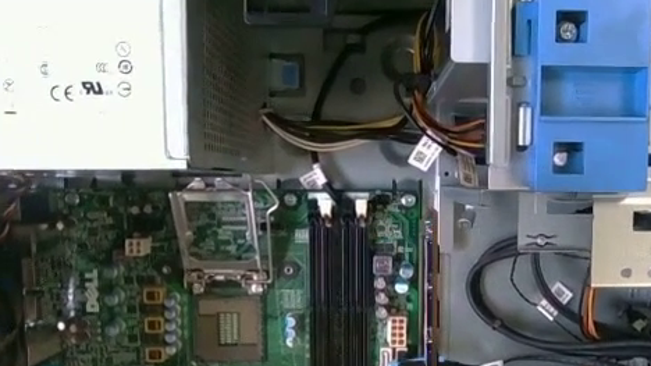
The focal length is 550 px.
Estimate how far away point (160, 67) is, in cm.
19.0
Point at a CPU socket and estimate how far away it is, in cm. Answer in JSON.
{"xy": [232, 327], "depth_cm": 34.3}
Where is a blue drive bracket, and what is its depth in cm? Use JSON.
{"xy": [587, 61], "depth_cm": 18.2}
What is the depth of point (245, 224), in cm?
33.7
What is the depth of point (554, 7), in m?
0.181
